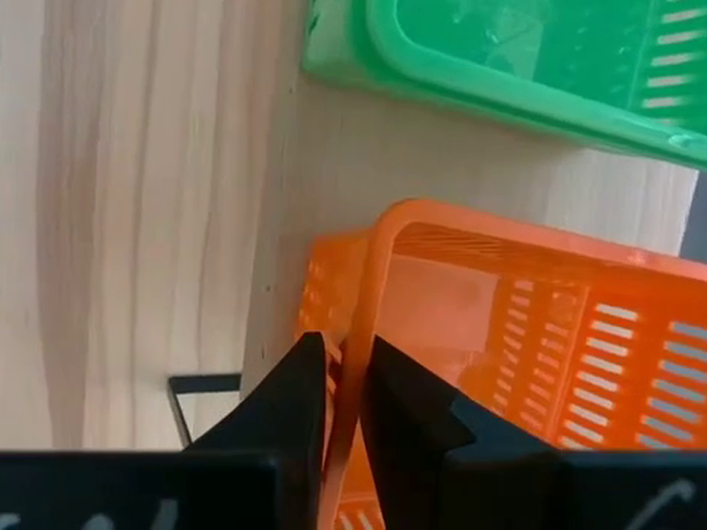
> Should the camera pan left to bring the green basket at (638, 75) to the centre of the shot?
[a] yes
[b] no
[b] no
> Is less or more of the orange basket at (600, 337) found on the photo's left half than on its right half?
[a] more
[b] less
[b] less
